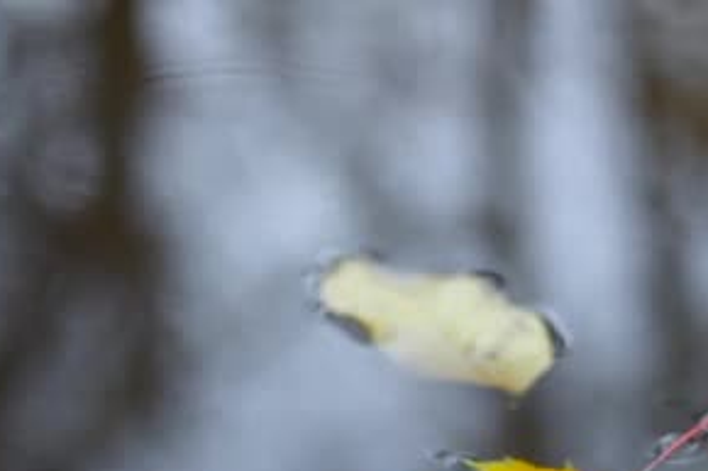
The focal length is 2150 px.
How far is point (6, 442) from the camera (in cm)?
65.6
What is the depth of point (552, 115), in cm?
87.1
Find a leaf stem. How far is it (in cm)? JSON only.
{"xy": [684, 442], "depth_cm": 67.1}
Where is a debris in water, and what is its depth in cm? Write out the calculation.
Location: (440, 323)
Endpoints: (318, 284), (555, 359)
Size in the image = √((555 - 318)² + (359 - 284)²) = 249 px
True size ≈ 8.3 cm
Depth = focal length · true size / size in the image = 2150 · 8.3 / 249 = 71.7 cm
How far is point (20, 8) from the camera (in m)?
0.92
